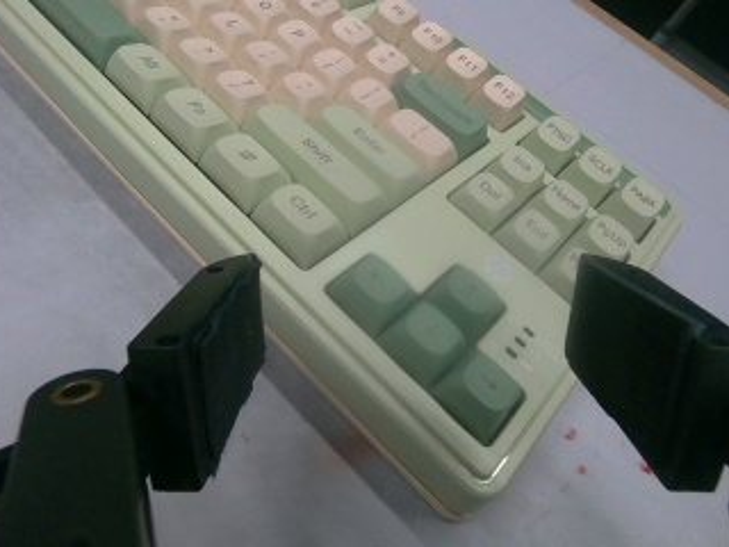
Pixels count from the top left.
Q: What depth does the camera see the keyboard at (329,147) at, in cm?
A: 15.4
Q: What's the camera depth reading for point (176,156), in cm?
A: 14.5
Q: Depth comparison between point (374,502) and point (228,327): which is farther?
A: point (374,502)
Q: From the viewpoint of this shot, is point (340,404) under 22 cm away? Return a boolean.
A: true
